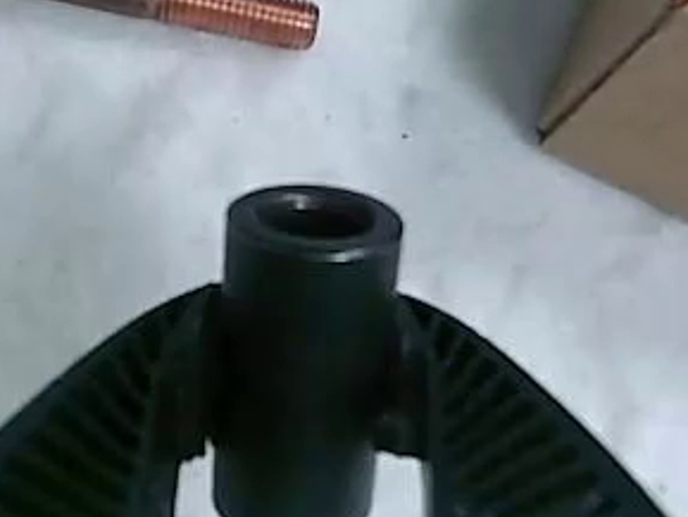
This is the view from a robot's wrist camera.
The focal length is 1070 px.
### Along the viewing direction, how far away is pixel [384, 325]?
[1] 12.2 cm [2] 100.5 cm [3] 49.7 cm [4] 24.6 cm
1

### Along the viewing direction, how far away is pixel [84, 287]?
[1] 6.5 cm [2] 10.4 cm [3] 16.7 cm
3

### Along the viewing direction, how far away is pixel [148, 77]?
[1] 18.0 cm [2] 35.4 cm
1

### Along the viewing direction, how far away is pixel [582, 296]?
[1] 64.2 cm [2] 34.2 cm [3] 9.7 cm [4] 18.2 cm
4

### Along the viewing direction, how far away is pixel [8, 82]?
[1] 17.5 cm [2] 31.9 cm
1

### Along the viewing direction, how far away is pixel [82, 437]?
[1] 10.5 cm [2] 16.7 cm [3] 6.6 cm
1

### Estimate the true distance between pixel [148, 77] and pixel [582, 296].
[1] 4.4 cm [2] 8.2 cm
2

